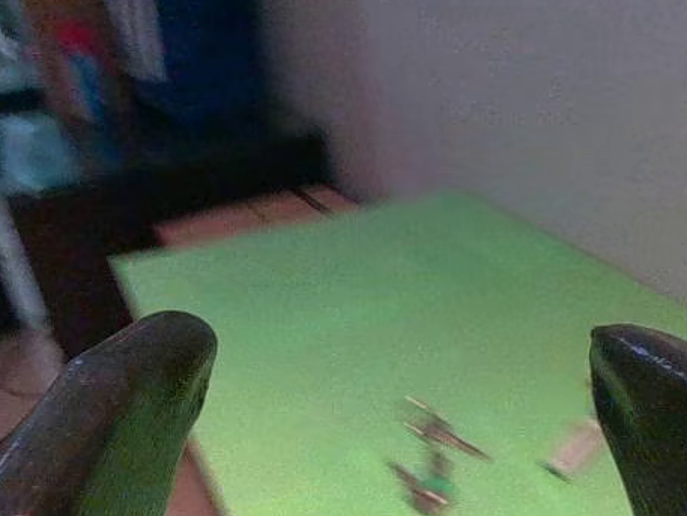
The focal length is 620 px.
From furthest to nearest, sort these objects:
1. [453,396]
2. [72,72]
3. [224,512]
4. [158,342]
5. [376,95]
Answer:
[72,72] > [376,95] > [453,396] > [224,512] > [158,342]

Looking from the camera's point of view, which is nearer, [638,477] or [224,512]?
[638,477]

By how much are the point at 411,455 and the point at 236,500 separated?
0.117m

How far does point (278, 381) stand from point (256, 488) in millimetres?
106

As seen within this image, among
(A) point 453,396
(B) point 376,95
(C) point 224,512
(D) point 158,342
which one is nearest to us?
(D) point 158,342

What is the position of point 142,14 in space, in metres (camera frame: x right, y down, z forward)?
(-0.338, -0.406, 1.048)

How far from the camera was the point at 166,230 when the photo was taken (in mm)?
951

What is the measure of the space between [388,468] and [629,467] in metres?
0.321

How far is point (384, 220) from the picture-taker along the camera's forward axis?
762mm

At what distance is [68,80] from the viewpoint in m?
1.141

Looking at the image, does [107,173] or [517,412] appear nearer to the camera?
[517,412]

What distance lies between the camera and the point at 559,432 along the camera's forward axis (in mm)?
417

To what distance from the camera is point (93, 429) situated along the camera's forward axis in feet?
0.211

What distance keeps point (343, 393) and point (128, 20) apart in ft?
2.917

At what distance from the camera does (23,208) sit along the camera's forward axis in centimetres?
85.4

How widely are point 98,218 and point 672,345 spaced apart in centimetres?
92.1

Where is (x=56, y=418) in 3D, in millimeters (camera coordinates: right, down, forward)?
(-31, 17, 65)

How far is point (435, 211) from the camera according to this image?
30.59 inches

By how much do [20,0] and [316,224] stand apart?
2.356 ft

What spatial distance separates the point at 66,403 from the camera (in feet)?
0.220

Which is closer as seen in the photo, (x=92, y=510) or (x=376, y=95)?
(x=92, y=510)

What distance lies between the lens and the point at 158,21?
1.041 metres

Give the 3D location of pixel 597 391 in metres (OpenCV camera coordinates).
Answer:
(0.041, 0.022, 0.097)
